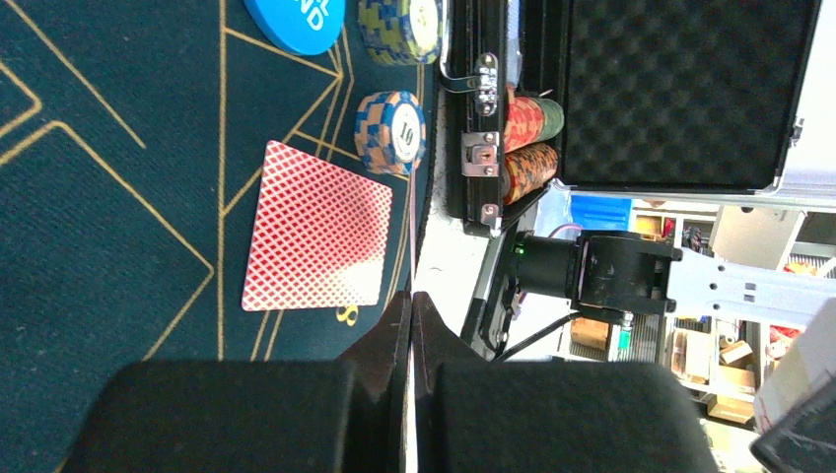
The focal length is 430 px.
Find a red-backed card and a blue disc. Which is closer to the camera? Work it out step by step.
Red-backed card: pixel (317, 248), depth ≈ 18.3 cm
Blue disc: pixel (300, 24), depth ≈ 15.4 cm
Depths: 15.4 < 18.3
Closer to the camera: blue disc
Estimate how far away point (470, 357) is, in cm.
8.4
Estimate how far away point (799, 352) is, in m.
0.131
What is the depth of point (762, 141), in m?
0.399
